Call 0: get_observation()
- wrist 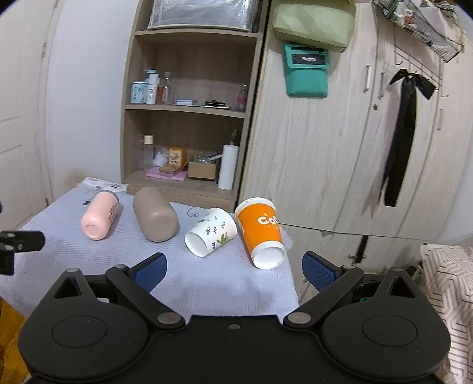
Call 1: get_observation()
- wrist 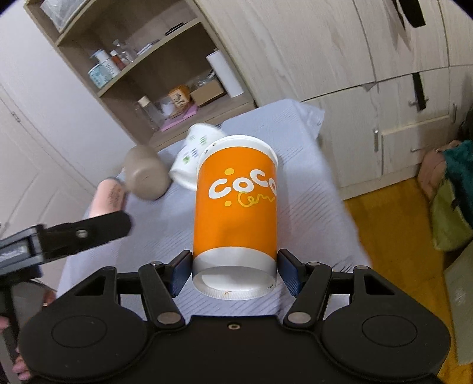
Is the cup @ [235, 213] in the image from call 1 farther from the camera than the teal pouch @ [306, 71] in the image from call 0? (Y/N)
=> N
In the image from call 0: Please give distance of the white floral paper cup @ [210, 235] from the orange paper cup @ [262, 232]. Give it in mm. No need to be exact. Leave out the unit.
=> 91
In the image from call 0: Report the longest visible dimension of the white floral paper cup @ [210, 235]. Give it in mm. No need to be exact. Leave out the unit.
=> 101
